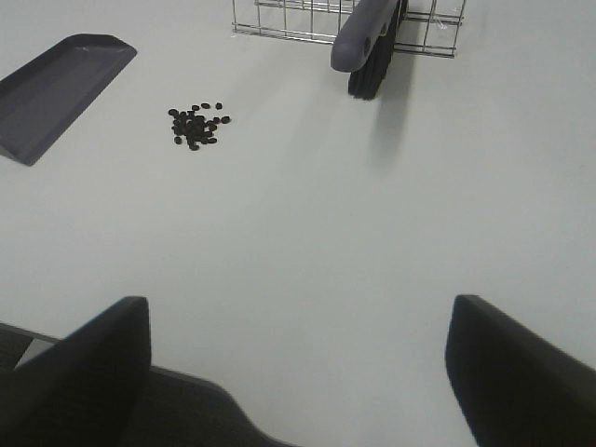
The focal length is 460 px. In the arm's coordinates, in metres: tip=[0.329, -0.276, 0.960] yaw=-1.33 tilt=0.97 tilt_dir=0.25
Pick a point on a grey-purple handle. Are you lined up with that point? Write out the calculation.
Grey-purple handle: at (369, 20)
Going straight down, the gripper lands: below the image
Error right in the image ≈ 0.062 m
Error up in the image ≈ 0.305 m
Image right, in the arm's axes = (cos(yaw), sin(yaw)) = (cos(-1.33), sin(-1.33)) = (0.238, -0.971)
Image up, in the arm's axes = (-sin(yaw), cos(yaw)) = (0.971, 0.238)
Move = error right × image right + error up × image up = 0.062 × (0.238, -0.971) + 0.305 × (0.971, 0.238) = (0.311, 0.012) m
New position = tip + move = (0.329, -0.276) + (0.311, 0.012) = (0.640, -0.264) m
Distance to move = √(0.311² + 0.012²) = 0.311 m
Lined up (within 0.02 m)? 0.311 ≥ 0.02, so no
